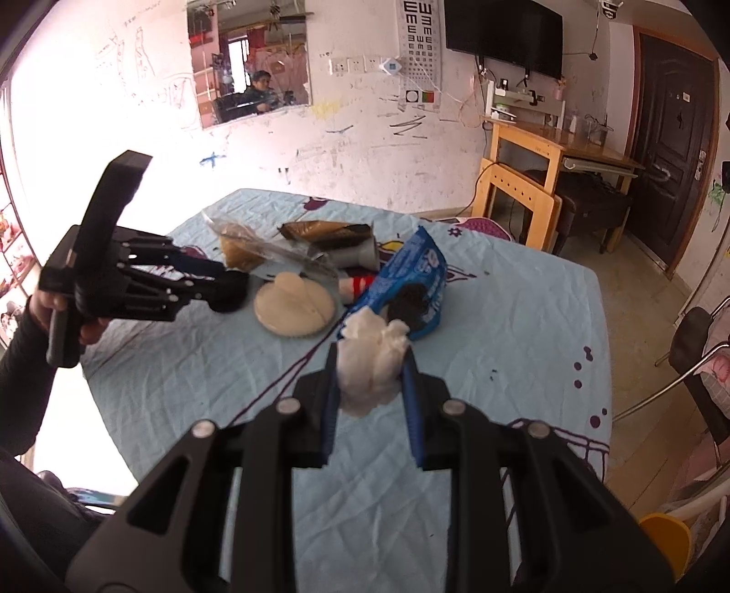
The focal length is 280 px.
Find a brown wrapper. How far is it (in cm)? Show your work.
Pixel: (328, 235)
Opposite edges: (282, 235), (372, 235)
Size in the image = 372 - 282 = 90 px
Actual size: about 8.2 cm
Distance = focal length * actual size / size in the image = 280 * 8.2 / 90 = 25.5 cm
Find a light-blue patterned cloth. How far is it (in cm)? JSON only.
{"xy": [518, 345], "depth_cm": 19.4}
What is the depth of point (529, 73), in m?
1.20
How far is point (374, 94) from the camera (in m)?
1.21
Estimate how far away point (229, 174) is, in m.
1.28
